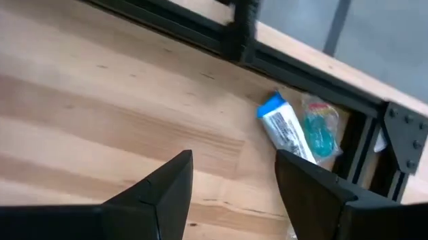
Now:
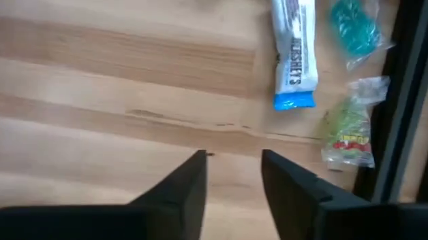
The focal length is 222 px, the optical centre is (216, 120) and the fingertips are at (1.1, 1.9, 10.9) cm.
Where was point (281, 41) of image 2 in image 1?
[281, 146]
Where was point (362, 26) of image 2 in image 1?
[327, 141]
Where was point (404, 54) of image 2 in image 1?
[349, 160]
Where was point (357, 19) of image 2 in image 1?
[324, 136]
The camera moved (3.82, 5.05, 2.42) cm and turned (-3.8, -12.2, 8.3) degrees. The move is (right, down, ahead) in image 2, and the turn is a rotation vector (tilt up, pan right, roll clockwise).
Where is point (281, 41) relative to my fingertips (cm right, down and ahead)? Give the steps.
Match in image 1: (281, 146)
Lens distortion: small
Corrected for the turn = (281, 146) rotated by (3.8, 12.2, -8.3) degrees = (338, 119)
Parallax in y = 119 - 41 = 78 px
Pixels from centre = 119 - 120 = -1 px
Depth = (focal length * move down - pixels from centre * move ahead) / parallax = (222 * 5.05 - (-1) * 2.42) / 78 = (1121.1 - (-2.42)) / 78 = 1123.52 / 78 = 14.4 cm
Right of the camera = (x - centre x) * depth / focal length = (281 - 216) * 14.4 / 222 = 4.2 cm
Down from the camera = (y - centre y) * depth / focal length = (41 - 120) * 14.4 / 222 = -5.1 cm
Offset = (right, down, depth) - fingertips = (4.2, -5.1, 14.4) - (1.1, 1.9, 10.9) = (3.1, -7.0, 3.5) cm
Would the fingertips close on that exact spot? no
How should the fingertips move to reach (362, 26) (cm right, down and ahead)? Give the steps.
Match in image 1: (327, 141)
Lens distortion: small
Corrected for the turn = (327, 141) rotated by (3.8, 12.2, -8.3) degrees = (395, 106)
Parallax in y = 106 - 26 = 80 px
Pixels from centre = 106 - 120 = -14 px
Depth = (focal length * move down - pixels from centre * move ahead) / parallax = (222 * 5.05 - (-14) * 2.42) / 80 = (1121.1 - (-33.88)) / 80 = 1154.98 / 80 = 14.4 cm
Right of the camera ≈ 9.7 cm
Down from the camera ≈ -6.2 cm
Offset = (right, down, depth) - fingertips = (9.7, -6.2, 14.4) - (1.1, 1.9, 10.9) = (8.6, -8.1, 3.5) cm
Would the fingertips close on that exact spot? no
